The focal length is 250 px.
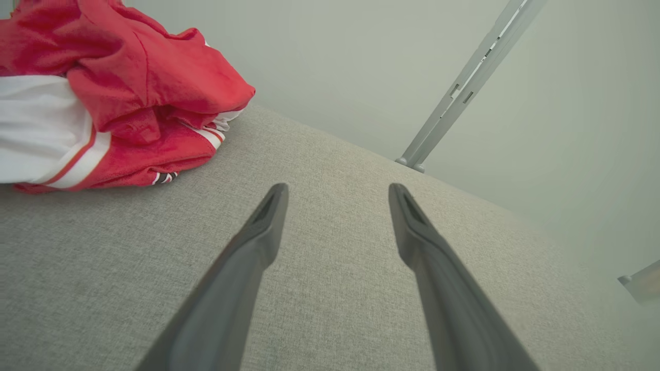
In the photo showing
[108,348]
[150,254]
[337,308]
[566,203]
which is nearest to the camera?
[108,348]

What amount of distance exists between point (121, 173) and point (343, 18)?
588 millimetres

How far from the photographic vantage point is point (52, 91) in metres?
0.169

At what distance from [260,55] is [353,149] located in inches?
16.26

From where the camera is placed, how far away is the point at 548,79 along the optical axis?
2.100 ft

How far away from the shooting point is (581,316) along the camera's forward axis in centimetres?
32.2

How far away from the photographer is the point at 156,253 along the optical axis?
179mm

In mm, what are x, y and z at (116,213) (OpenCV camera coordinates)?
(-163, 27, 188)

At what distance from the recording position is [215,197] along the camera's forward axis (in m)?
0.234

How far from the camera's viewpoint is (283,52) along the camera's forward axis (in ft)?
2.110

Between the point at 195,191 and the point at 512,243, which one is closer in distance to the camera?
the point at 195,191

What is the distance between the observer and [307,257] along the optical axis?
0.735ft

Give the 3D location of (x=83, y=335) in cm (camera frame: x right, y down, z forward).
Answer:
(-14.0, 9.0, 13.4)

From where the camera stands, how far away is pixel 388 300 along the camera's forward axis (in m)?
0.223

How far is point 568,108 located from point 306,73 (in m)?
0.740

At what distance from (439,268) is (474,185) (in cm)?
90.3

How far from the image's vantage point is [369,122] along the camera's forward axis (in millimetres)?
741

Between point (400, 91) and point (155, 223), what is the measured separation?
0.650 m

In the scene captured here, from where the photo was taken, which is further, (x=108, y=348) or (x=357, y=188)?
(x=357, y=188)

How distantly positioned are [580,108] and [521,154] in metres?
0.187

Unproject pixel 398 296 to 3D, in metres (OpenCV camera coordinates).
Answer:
(0.064, 0.110, 0.231)

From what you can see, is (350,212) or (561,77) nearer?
(350,212)

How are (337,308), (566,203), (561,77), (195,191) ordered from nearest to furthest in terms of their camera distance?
(337,308), (195,191), (561,77), (566,203)
